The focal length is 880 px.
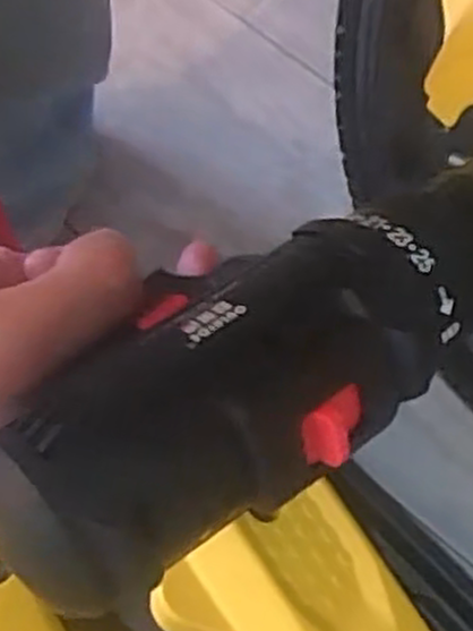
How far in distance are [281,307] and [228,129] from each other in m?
0.44

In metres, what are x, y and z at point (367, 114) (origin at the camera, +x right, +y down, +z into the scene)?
(0.070, -0.107, 0.493)

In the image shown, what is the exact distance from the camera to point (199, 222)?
60.3 centimetres

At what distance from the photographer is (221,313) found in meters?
0.20

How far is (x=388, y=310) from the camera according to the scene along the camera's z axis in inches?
8.26

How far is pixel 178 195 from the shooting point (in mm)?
605

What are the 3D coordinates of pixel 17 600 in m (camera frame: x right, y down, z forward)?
(-0.100, 0.130, 0.386)

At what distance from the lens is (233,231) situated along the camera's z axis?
0.61 m

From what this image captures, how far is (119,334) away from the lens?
0.22m

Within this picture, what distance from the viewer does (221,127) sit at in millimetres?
623

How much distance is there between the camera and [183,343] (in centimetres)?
19.4

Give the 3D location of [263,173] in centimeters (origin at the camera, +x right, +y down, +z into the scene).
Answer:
(1.7, -9.6, 61.8)

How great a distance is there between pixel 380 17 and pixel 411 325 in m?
0.30

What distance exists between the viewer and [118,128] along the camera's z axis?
602 mm

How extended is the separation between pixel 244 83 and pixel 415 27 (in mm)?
185
